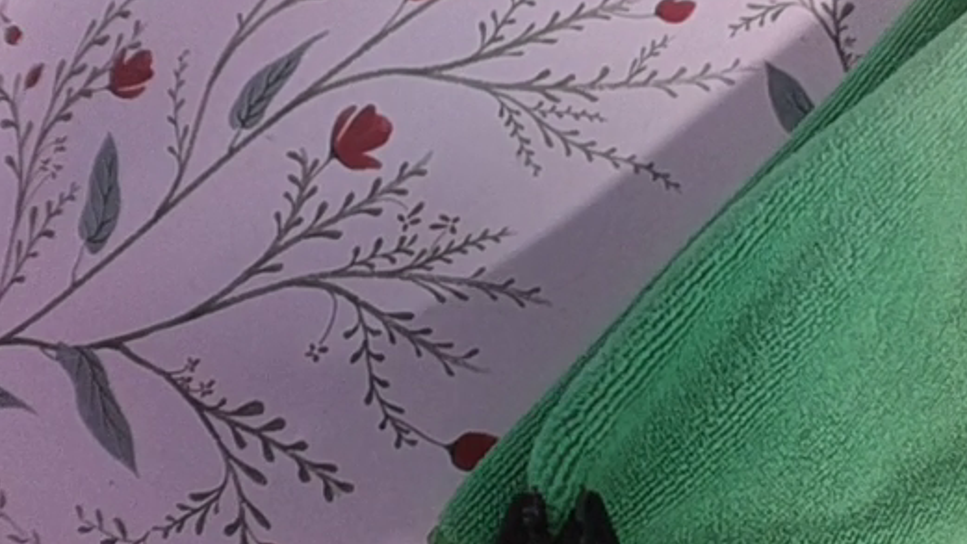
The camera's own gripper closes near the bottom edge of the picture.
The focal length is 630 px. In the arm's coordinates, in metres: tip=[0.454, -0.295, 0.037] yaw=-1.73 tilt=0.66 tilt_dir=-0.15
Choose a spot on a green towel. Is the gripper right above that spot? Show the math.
Green towel: pixel (863, 427)
Where the gripper would land: (558, 474)
Offset right in the picture ≈ 0.061 m
Offset up in the picture ≈ 0.009 m
Picture right, in the arm's axes = (cos(yaw), sin(yaw)) = (cos(-1.73), sin(-1.73)) = (-0.159, -0.987)
Picture up, in the arm's axes = (-sin(yaw), cos(yaw)) = (0.987, -0.159)
Move = offset right × picture right + offset up × picture up = 0.061 × (-0.159, -0.987) + 0.009 × (0.987, -0.159) = (-0.001, -0.062) m
Goal = tip + move = (0.454, -0.295) + (-0.001, -0.062) = (0.453, -0.357) m
Length of the move = √((-0.001)² + (-0.062)²) = 0.062 m
Lined up (within 0.02 m)? 0.062 ≥ 0.02, so no
